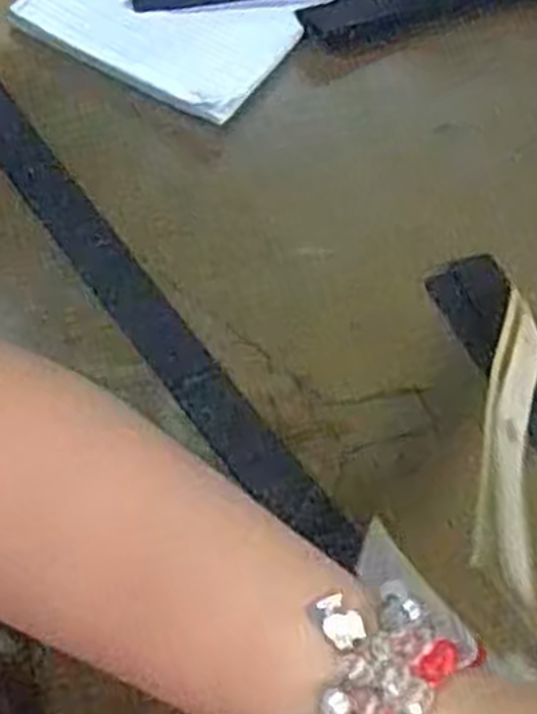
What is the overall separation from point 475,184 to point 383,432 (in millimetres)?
157

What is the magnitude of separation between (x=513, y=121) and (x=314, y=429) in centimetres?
22.2

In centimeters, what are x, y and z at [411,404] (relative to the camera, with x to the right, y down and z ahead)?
(6.7, 2.1, 45.6)

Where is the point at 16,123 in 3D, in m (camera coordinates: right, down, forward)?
(-0.147, -0.135, 0.543)

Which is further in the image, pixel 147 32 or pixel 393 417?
pixel 147 32

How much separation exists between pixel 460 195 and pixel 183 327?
168 millimetres

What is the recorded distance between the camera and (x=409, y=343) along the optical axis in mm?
472

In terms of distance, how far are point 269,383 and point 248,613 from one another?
0.568 ft

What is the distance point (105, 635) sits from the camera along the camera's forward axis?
0.31 meters

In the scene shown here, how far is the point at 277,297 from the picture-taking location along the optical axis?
1.578 ft

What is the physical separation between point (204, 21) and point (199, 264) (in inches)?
6.40

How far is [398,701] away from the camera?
0.853ft

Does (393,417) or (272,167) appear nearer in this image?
(393,417)

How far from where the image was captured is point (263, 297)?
0.48 metres

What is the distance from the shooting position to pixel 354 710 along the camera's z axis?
260 millimetres

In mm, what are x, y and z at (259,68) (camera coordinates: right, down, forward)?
(-6, -166, 531)

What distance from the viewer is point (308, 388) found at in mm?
459

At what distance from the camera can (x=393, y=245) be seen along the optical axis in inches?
19.61

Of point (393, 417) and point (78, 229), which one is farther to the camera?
point (78, 229)

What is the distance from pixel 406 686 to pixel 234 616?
0.06 m

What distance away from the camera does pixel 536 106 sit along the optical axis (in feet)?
1.76
